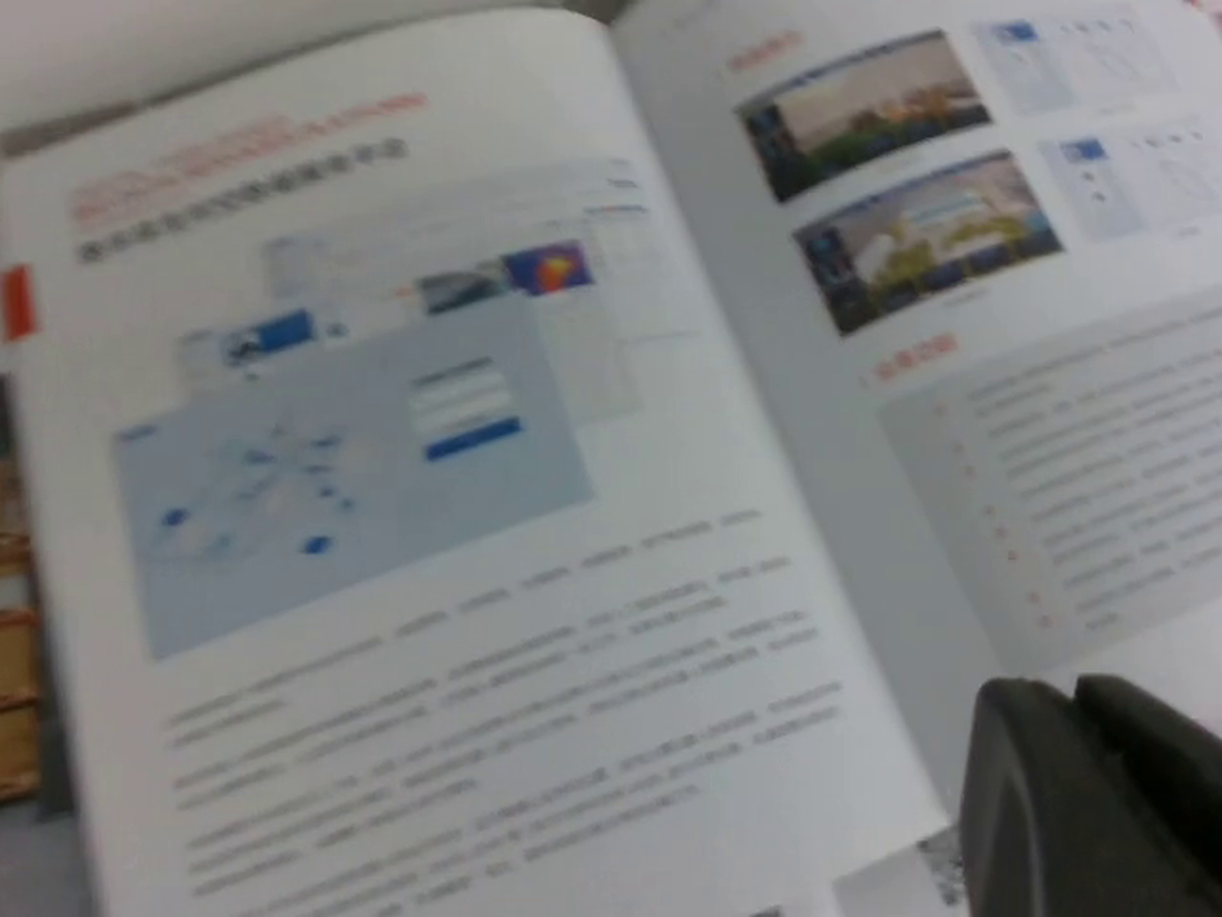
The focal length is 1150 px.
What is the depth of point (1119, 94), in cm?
36.0
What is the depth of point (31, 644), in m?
0.323
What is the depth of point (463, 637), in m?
0.314
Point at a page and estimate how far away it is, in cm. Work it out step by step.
Position in the image: (447, 600)
Opposite edges: (45, 568), (775, 442)
Size in the image = sqrt((775 - 45)**2 + (568 - 442)**2) = 741 px
True size ~ 21.4 cm
Distance = focal length * true size / size in the image = 1150 * 21.4 / 741 = 33.2 cm
